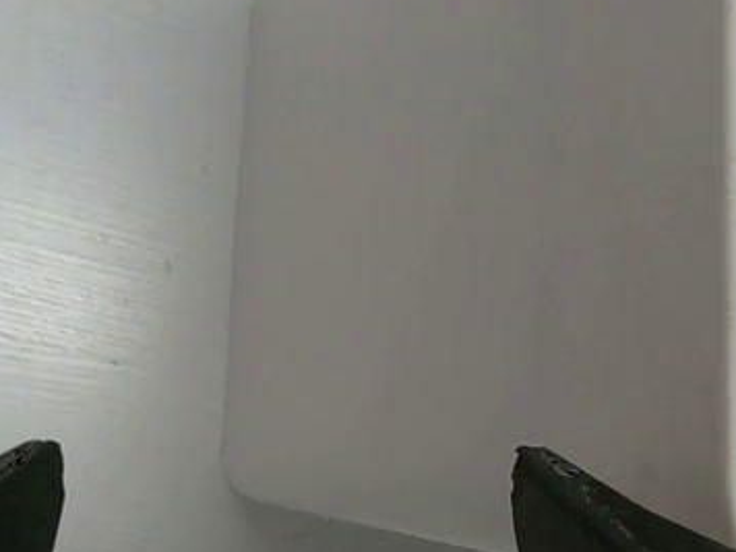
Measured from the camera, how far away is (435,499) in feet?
0.724

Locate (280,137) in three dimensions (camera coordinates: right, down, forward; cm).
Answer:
(-3.9, -5.9, 35.9)

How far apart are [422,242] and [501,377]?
5.6 cm

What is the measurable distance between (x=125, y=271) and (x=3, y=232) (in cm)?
5.5

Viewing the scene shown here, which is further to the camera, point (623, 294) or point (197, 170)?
point (197, 170)

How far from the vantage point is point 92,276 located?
0.363 m

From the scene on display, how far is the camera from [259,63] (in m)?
0.397

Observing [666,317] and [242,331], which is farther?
[242,331]

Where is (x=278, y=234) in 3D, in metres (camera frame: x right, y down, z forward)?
(-0.038, -0.017, 0.347)

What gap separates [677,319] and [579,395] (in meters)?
0.029

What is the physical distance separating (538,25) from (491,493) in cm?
11.5

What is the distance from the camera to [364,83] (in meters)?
0.290

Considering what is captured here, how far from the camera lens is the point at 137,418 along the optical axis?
1.181ft

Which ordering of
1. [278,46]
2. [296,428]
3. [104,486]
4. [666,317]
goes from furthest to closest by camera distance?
[278,46] > [104,486] > [296,428] > [666,317]

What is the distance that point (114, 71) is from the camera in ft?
1.263

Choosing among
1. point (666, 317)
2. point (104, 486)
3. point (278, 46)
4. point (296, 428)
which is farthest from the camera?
point (278, 46)

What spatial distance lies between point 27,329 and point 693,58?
11.23 inches

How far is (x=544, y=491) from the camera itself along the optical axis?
12.8 cm

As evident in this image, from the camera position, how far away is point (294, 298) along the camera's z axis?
321mm

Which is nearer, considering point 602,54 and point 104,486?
point 602,54

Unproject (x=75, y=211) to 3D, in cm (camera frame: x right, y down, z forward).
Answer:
(-13.2, -2.9, 36.4)

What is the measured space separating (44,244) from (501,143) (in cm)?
22.7

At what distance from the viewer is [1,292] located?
34.3cm
